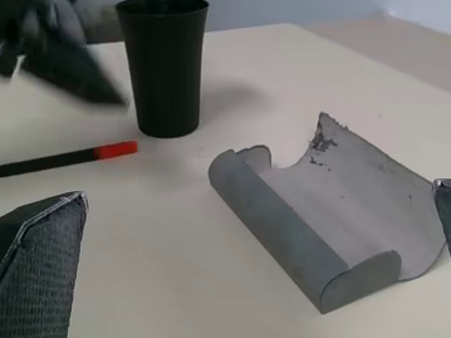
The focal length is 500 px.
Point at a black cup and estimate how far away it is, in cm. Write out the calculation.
Pixel: (163, 63)
Endpoints: (128, 66), (201, 66)
Span in the image = 201 - 128 = 73 px
Real span ~ 6.5 cm
Depth = focal length * real span / span in the image = 500 * 6.5 / 73 = 44.5 cm
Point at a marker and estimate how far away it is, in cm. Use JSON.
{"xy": [60, 157], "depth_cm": 42.1}
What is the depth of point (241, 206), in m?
0.335
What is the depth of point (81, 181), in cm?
39.8
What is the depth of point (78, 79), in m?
0.317
